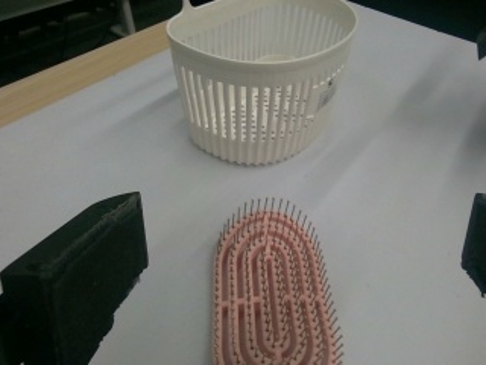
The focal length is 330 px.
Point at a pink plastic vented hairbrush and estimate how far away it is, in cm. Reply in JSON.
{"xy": [275, 318], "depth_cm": 19.1}
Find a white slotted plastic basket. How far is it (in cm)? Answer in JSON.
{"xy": [260, 49], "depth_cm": 34.5}
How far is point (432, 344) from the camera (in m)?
0.200
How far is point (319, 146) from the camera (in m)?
0.315
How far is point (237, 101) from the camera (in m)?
0.231
